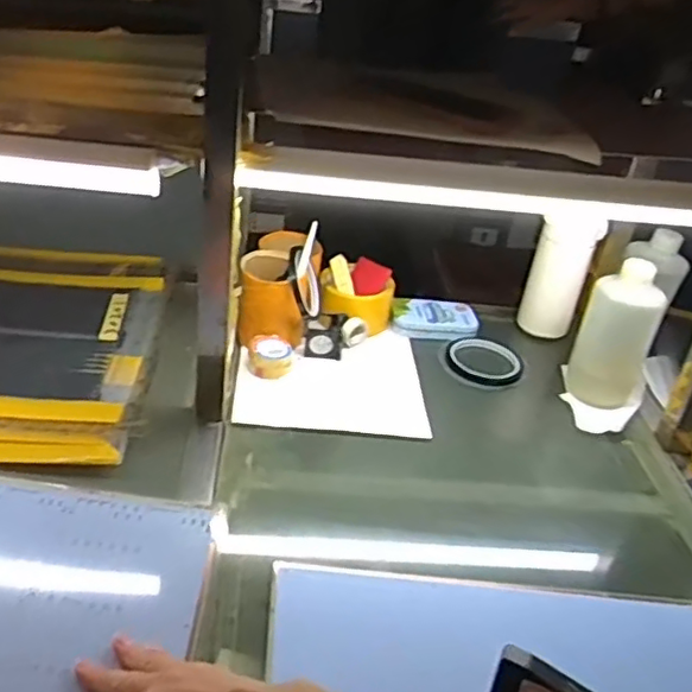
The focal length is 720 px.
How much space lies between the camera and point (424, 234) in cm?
179.3

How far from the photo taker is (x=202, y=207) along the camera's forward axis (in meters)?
0.65

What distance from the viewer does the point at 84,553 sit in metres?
0.60

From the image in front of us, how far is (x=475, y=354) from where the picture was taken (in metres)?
0.96

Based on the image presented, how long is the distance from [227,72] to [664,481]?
0.61m

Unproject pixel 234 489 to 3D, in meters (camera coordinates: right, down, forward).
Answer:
(-0.109, 0.135, 0.688)

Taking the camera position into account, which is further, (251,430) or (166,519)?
(251,430)

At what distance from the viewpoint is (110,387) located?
0.78m

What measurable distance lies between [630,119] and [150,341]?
26.79 inches

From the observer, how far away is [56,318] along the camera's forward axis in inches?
35.57

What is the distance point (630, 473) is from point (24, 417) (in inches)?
25.21

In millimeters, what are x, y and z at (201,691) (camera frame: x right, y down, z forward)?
(-89, 206, 440)

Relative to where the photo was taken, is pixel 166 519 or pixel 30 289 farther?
pixel 30 289

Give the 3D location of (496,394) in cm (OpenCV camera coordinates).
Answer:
(17.8, 5.6, 90.5)

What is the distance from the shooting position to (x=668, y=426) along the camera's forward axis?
857mm

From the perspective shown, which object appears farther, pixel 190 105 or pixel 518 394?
pixel 518 394

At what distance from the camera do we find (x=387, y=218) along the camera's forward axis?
1.87 metres

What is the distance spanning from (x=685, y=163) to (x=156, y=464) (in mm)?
650

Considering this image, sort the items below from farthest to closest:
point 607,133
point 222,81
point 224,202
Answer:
point 607,133 → point 224,202 → point 222,81

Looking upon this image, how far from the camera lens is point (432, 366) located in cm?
92.8

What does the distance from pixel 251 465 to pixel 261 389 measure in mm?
134

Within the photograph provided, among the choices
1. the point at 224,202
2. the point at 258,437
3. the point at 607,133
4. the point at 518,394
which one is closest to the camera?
the point at 224,202

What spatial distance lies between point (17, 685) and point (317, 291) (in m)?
0.56
